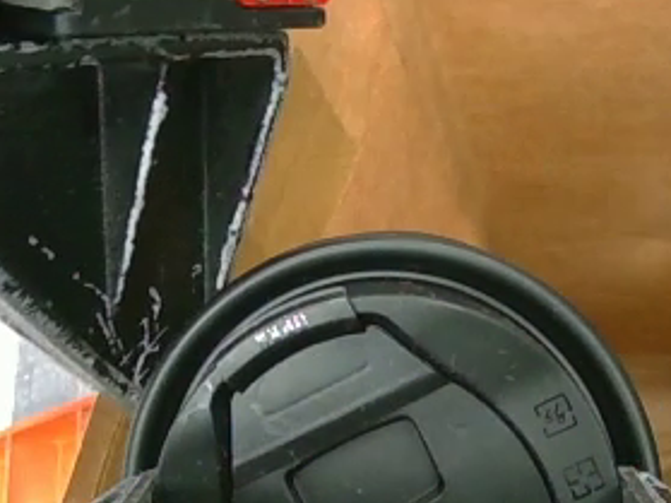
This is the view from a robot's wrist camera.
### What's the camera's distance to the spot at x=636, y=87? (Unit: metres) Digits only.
0.269

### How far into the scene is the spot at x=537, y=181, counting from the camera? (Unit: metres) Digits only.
0.315

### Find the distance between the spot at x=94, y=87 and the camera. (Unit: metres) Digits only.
0.148

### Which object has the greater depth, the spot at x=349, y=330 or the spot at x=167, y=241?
spot at x=167, y=241

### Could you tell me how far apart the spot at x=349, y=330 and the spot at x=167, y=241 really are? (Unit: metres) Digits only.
0.044

